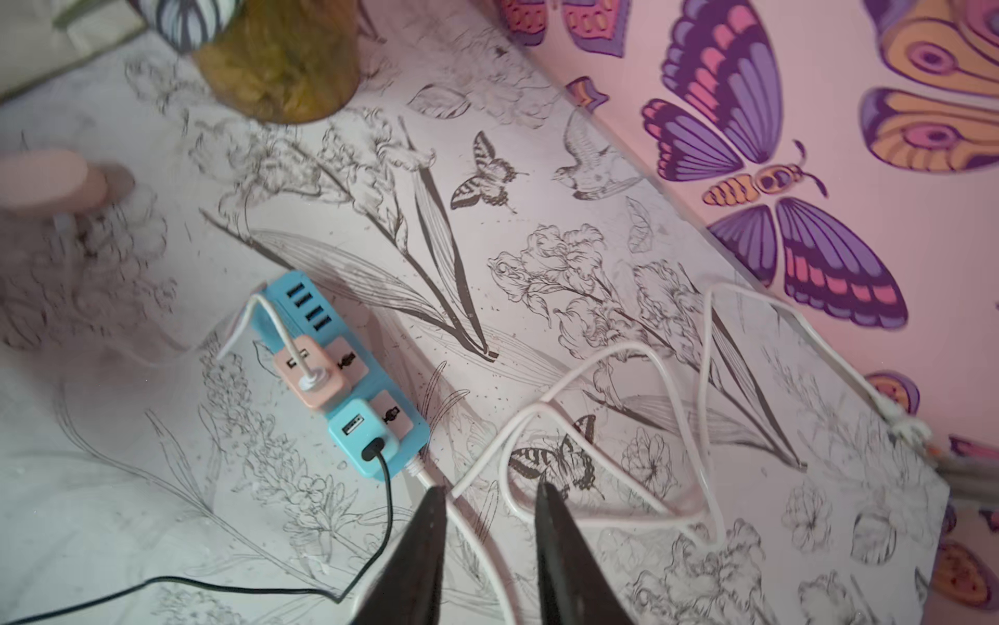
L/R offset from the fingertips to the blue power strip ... left: 137 mm
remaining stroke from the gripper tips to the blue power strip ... 168 mm
